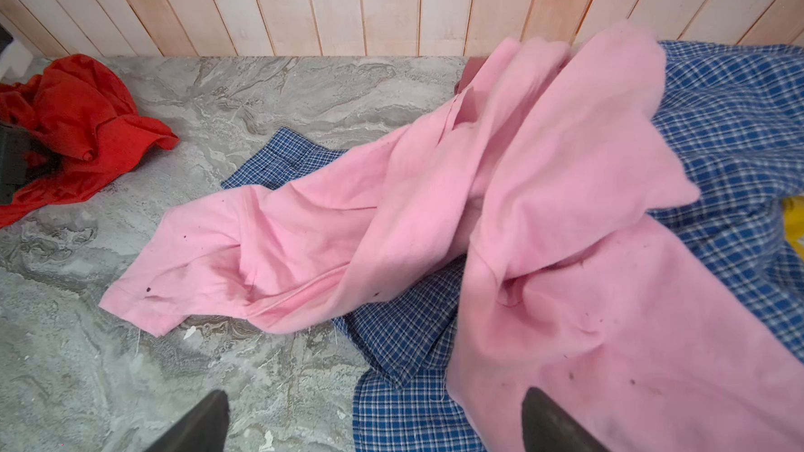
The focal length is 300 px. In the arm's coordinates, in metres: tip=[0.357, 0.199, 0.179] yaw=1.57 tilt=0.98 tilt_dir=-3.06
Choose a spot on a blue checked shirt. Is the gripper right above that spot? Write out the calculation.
Blue checked shirt: at (412, 427)
Going straight down, the gripper lands at: (396, 408)
Gap right in the image: about 0.009 m
Gap up in the image: about -0.010 m
Image right, in the arm's axes = (cos(yaw), sin(yaw)) = (cos(1.57), sin(1.57)) = (0.001, 1.000)
Image up, in the arm's axes = (-sin(yaw), cos(yaw)) = (-1.000, 0.001)
Move = gap right * image right + gap up * image up = 0.009 * (0.001, 1.000) + (-0.010) * (-1.000, 0.001) = (0.010, 0.009) m
New position = tip + move = (0.357, 0.199) + (0.010, 0.009) = (0.367, 0.208) m
Distance to move = sqrt(0.010^2 + 0.009^2) = 0.013 m
Lined up (within 0.02 m)? 0.013 < 0.02, so yes
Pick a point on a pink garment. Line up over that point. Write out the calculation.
Pink garment: at (547, 192)
Going straight down, the gripper lands at: (396, 408)
Gap right in the image: about 0.076 m
Gap up in the image: about 0.077 m
Image right, in the arm's axes = (cos(yaw), sin(yaw)) = (cos(1.57), sin(1.57)) = (0.001, 1.000)
Image up, in the arm's axes = (-sin(yaw), cos(yaw)) = (-1.000, 0.001)
Move = gap right * image right + gap up * image up = 0.076 * (0.001, 1.000) + 0.077 * (-1.000, 0.001) = (-0.077, 0.076) m
New position = tip + move = (0.357, 0.199) + (-0.077, 0.076) = (0.280, 0.275) m
Distance to move = sqrt((-0.077)^2 + 0.076^2) = 0.108 m
Lined up already (within 0.02 m)? 0.108 >= 0.02, so no
